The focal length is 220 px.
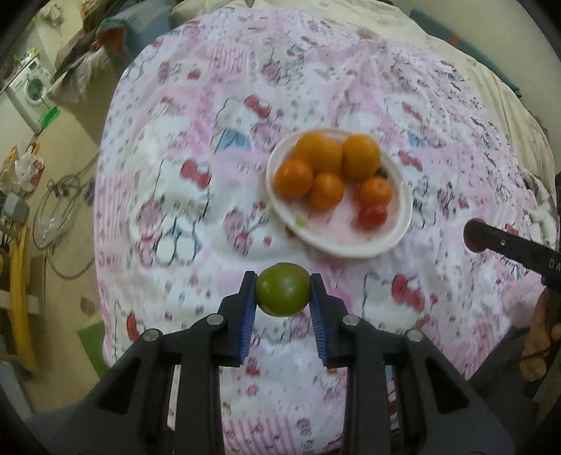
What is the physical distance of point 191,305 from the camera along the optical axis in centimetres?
19.3

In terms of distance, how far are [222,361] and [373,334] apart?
0.057 meters

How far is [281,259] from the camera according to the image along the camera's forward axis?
231 millimetres

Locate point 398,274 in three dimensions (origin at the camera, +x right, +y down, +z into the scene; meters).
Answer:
(0.146, 0.062, 0.236)

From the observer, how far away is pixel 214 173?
9.77 inches

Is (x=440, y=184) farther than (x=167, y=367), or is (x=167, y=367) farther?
(x=440, y=184)

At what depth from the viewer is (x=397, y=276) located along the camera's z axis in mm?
236

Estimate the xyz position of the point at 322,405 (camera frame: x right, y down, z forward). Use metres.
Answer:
(0.044, 0.192, 0.167)

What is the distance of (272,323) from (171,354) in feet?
0.512

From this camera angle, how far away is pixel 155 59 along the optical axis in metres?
0.262

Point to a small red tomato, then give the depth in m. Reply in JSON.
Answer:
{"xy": [372, 215], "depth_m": 0.240}

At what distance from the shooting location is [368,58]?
1.285ft

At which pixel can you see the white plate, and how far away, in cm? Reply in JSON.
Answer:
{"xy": [403, 224], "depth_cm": 24.2}

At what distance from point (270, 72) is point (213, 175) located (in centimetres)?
28.2

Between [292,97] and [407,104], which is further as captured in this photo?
[407,104]

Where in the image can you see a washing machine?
(31, 86)

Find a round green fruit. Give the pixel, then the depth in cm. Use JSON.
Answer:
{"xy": [283, 288], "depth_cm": 10.4}

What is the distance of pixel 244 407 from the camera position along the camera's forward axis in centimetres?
16.1

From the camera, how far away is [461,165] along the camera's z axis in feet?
1.013

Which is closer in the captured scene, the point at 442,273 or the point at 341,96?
the point at 442,273

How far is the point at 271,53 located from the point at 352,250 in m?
0.435
